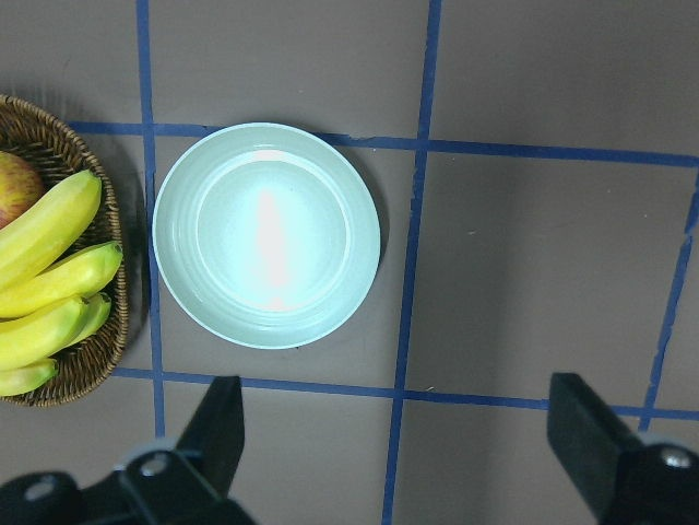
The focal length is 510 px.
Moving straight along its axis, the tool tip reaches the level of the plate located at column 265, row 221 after 0.30 meters.
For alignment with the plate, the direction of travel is left.
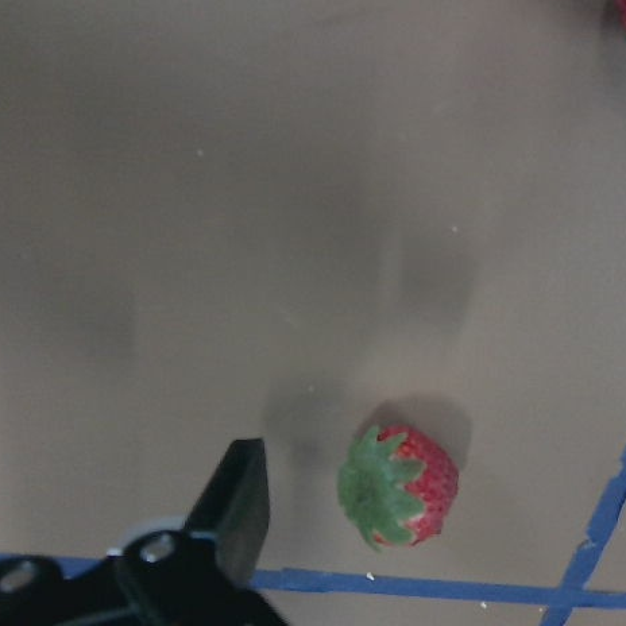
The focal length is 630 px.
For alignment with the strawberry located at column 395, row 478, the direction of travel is left.
